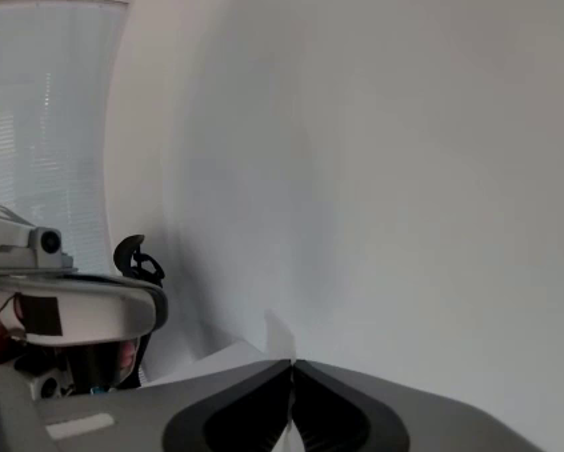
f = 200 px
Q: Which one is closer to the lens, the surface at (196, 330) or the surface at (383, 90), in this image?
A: I'd say the surface at (383, 90).
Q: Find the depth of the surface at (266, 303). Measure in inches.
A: Around 17.2 inches.
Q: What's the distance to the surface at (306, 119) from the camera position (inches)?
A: Roughly 12.6 inches from the viewpoint.
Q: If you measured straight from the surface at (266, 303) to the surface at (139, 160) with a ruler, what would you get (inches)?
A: It's about 37.6 inches.
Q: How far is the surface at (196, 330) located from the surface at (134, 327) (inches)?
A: 36.7 inches or so.
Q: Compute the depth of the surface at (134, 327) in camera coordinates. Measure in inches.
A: Somewhere near 3.1 inches.
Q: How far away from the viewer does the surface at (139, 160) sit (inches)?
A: Looks like 35.1 inches.
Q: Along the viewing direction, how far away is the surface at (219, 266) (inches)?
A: The depth is 23.0 inches.
